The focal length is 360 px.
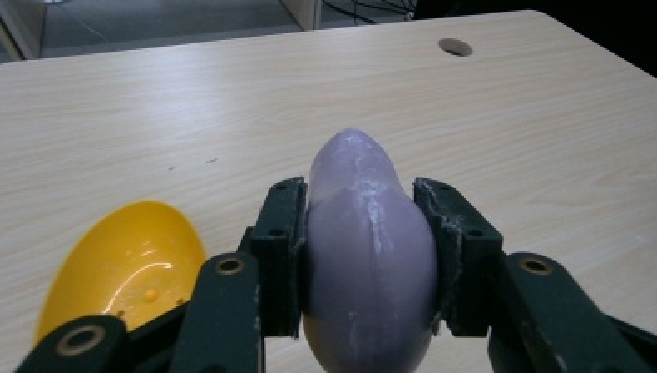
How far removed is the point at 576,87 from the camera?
0.479 meters

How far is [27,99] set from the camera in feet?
1.118

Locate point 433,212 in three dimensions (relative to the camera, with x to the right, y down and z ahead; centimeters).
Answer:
(2.5, 0.6, 8.7)

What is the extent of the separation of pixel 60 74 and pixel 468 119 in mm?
436

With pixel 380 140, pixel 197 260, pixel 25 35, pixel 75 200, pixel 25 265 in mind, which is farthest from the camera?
pixel 25 35

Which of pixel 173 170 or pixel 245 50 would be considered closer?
pixel 173 170

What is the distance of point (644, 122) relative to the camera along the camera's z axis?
0.441 meters

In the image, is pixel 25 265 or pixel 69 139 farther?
pixel 69 139

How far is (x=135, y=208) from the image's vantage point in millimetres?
216

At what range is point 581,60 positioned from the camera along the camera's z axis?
21.03 inches

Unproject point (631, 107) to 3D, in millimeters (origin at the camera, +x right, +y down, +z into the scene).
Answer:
(394, -103, 461)

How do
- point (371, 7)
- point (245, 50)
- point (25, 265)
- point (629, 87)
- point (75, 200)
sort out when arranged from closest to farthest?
1. point (25, 265)
2. point (75, 200)
3. point (245, 50)
4. point (629, 87)
5. point (371, 7)

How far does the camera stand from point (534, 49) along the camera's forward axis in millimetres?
540

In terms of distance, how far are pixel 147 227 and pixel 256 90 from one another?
0.215 metres

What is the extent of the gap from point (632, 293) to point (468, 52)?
0.361 meters

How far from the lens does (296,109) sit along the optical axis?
376mm

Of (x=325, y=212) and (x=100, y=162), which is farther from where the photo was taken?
(x=100, y=162)

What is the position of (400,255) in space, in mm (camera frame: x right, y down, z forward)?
(15, 14, 74)

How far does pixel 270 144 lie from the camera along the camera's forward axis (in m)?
0.337

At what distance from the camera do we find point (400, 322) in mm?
71

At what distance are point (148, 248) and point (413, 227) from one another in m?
0.188

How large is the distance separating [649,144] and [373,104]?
325mm

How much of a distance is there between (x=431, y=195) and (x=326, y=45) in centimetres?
42.2
